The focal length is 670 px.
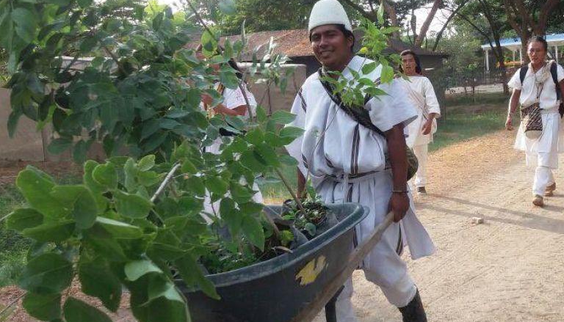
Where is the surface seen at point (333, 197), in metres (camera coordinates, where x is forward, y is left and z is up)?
(3.77, -0.29, -0.21)

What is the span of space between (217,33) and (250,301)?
1060mm

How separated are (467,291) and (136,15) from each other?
3336mm

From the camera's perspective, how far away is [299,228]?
2.83 m

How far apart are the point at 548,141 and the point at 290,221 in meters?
5.45

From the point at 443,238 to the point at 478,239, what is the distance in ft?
1.06

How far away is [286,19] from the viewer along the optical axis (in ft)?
86.4

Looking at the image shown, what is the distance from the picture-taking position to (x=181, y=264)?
4.93 feet

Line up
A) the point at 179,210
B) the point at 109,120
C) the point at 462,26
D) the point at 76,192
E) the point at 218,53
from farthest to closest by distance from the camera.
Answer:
the point at 462,26 → the point at 218,53 → the point at 109,120 → the point at 179,210 → the point at 76,192

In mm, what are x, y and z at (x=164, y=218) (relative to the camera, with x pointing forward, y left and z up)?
(1539, 268, -133)

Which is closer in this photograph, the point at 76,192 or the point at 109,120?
the point at 76,192

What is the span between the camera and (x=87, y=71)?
2243 millimetres

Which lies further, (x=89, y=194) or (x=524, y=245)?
(x=524, y=245)

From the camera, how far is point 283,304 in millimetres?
2342

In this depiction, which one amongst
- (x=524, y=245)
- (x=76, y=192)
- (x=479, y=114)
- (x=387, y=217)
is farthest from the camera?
(x=479, y=114)

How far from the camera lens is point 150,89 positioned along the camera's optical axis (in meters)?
2.24

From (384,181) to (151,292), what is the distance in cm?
265

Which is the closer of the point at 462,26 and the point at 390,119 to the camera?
the point at 390,119

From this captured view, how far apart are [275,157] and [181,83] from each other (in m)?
0.60

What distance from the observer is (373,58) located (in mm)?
3513

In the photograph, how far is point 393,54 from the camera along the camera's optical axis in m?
3.39

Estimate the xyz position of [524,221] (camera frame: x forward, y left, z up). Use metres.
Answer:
(6.77, -2.49, -0.62)

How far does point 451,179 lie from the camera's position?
31.0 ft
